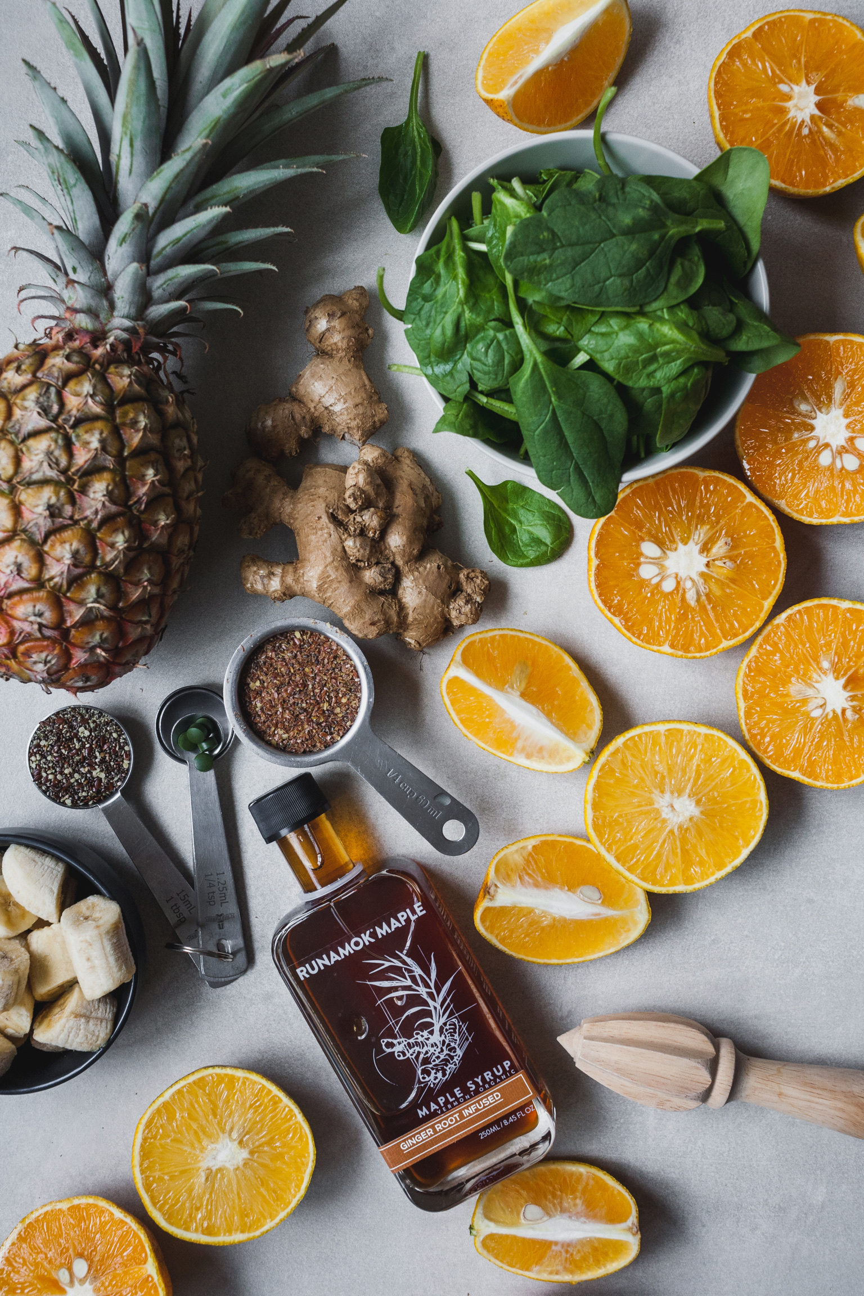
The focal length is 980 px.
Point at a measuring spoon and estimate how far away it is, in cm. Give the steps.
Location: (207, 831)
Endpoints: (187, 688), (228, 981)
Apparent span = √((228 − 187)² + (981 − 688)²) = 296 px
True span ≈ 12.6 cm
Distance = focal length × true span ÷ apparent span = 980 × 12.6 ÷ 296 = 41.7 cm
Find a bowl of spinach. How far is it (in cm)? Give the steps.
Location: (592, 306)
Endpoints: (437, 423), (767, 193)
Apparent span = √((767 − 437)² + (423 − 193)²) = 402 px
True span ≈ 13.6 cm
Distance = focal length × true span ÷ apparent span = 980 × 13.6 ÷ 402 = 33.2 cm
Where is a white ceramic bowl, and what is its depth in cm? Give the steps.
Location: (625, 165)
Endpoints: (529, 142), (705, 445)
Apparent span = √((705 − 529)² + (445 − 142)²) = 350 px
True span ≈ 12.8 cm
Distance = focal length × true span ÷ apparent span = 980 × 12.8 ÷ 350 = 35.8 cm
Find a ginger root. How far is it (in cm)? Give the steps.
Location: (360, 544)
Endpoints: (233, 477), (480, 612)
Apparent span = √((480 − 233)² + (612 − 477)²) = 281 px
True span ≈ 11.3 cm
Distance = focal length × true span ÷ apparent span = 980 × 11.3 ÷ 281 = 39.4 cm
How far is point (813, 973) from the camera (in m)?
0.416
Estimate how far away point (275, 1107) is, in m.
0.403
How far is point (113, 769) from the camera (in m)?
0.414
